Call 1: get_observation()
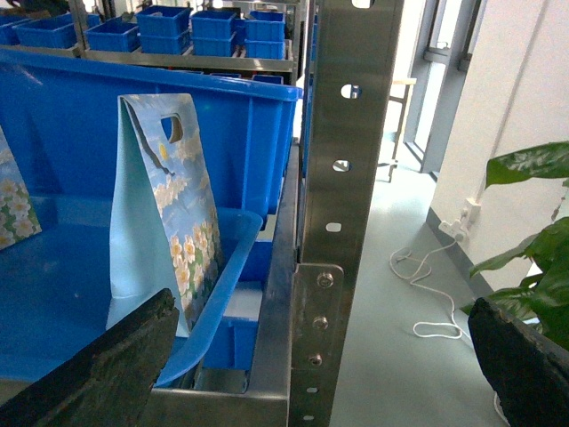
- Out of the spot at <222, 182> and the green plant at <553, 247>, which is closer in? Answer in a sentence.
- For the spot at <222, 182> versus the green plant at <553, 247>, closer to the camera is the spot at <222, 182>.
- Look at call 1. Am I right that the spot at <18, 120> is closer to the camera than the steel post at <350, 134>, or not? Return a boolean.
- False
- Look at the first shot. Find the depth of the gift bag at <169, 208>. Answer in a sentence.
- Relative to the camera, the gift bag at <169, 208> sits at a depth of 23.1 cm.
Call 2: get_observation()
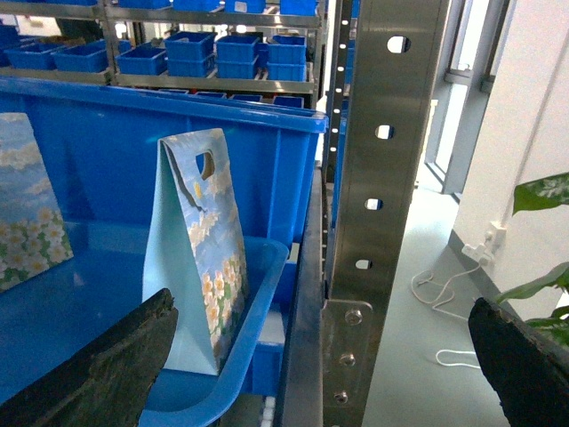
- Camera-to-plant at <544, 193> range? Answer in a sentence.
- The distance between the lens and the plant at <544, 193> is 81.2 cm.
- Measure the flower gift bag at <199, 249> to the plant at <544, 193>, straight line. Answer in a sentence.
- Between the flower gift bag at <199, 249> and the plant at <544, 193>, the distance is 86.6 cm.
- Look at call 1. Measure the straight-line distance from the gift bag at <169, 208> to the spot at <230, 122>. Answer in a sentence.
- From the gift bag at <169, 208> to the spot at <230, 122> it is 18.9 cm.
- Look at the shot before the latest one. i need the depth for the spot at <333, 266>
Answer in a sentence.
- The image puts the spot at <333, 266> at a depth of 28.6 cm.
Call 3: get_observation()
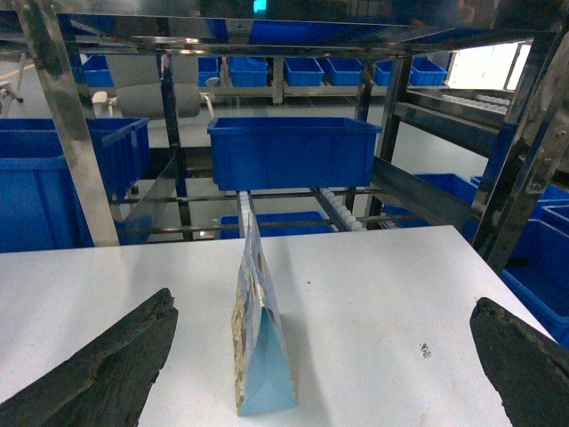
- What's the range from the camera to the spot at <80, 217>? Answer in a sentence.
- The spot at <80, 217> lies at roughly 61.6 cm from the camera.
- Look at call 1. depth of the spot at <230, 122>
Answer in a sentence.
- The camera sees the spot at <230, 122> at a depth of 39.0 cm.
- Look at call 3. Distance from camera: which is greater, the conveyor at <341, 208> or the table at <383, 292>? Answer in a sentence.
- For the conveyor at <341, 208> versus the table at <383, 292>, the deeper object is the conveyor.
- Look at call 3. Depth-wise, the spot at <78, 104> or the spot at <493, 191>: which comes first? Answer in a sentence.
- In the depth comparison of the spot at <78, 104> and the spot at <493, 191>, the closer one is the spot at <78, 104>.
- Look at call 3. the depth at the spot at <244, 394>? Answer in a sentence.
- The distance between the lens and the spot at <244, 394> is 31.6 cm.
